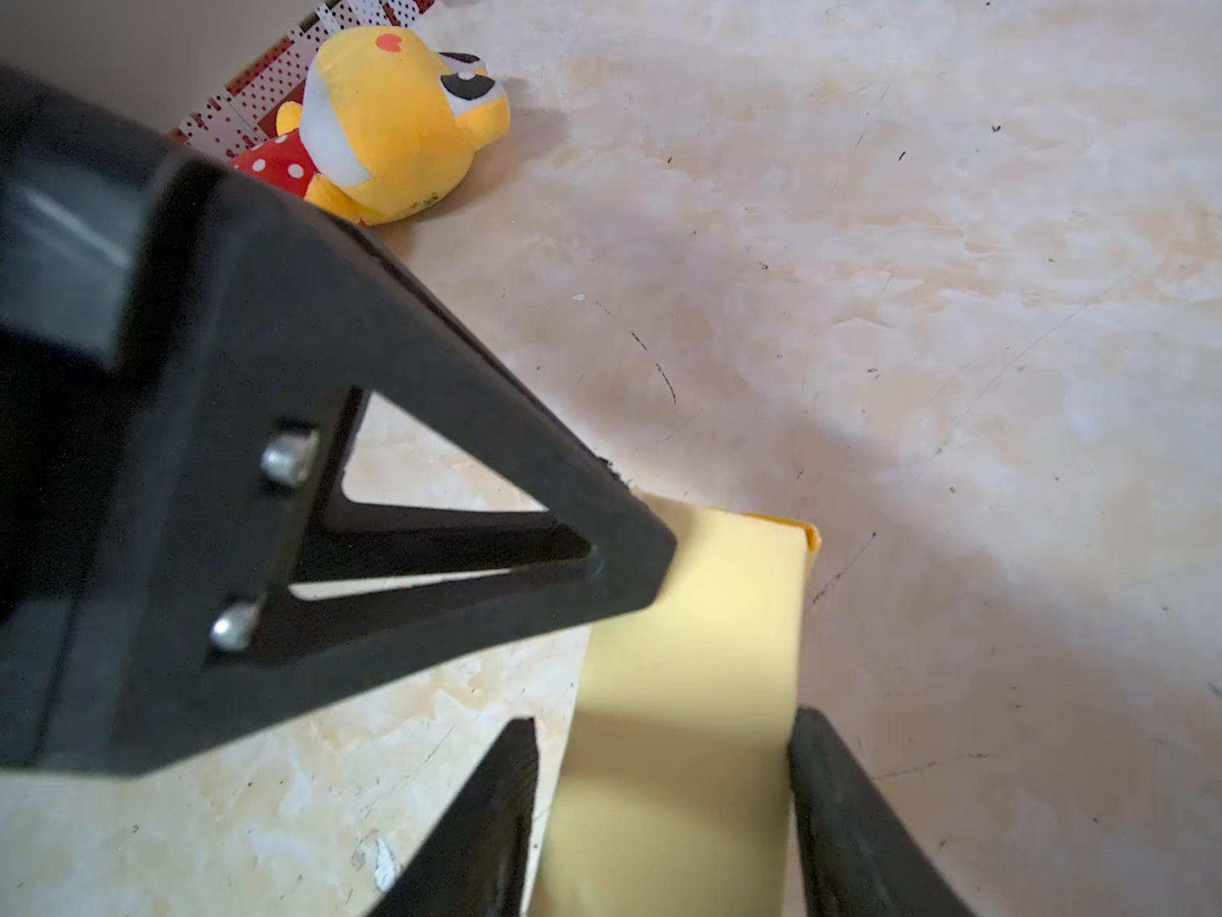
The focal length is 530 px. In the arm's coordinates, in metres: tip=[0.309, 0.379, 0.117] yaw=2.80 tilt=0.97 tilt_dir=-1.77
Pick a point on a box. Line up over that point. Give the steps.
Box: pixel (698, 663)
Going straight down, the gripper lands at: (651, 753)
Offset right in the image ≈ 0.009 m
Offset up in the image ≈ 0.015 m
Image right, in the arm's axes = (cos(yaw), sin(yaw)) = (cos(2.80), sin(2.80)) = (-0.942, 0.335)
Image up, in the arm's axes = (-sin(yaw), cos(yaw)) = (-0.335, -0.942)
Move = offset right × image right + offset up × image up = 0.009 × (-0.942, 0.335) + 0.015 × (-0.335, -0.942) = (-0.014, -0.011) m
Target = tip + move = (0.309, 0.379) + (-0.014, -0.011) = (0.295, 0.368) m
Distance to move = √((-0.014)² + (-0.011)²) = 0.018 m
Lined up before the move (within 0.02 m)? 0.018 < 0.02, so yes
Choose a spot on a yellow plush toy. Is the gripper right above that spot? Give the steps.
Yellow plush toy: pixel (397, 126)
Going straight down, the gripper lands at: (651, 753)
Offset right in the image ≈ -0.145 m
Offset up in the image ≈ 0.276 m
Image right, in the arm's axes = (cos(yaw), sin(yaw)) = (cos(2.80), sin(2.80)) = (-0.942, 0.335)
Image up, in the arm's axes = (-sin(yaw), cos(yaw)) = (-0.335, -0.942)
Move = offset right × image right + offset up × image up = -0.145 × (-0.942, 0.335) + 0.276 × (-0.335, -0.942) = (0.044, -0.309) m
Target = tip + move = (0.309, 0.379) + (0.044, -0.309) = (0.353, 0.070) m
Distance to move = √(0.044² + (-0.309)²) = 0.312 m
Lined up (within 0.02 m)? 0.312 ≥ 0.02, so no
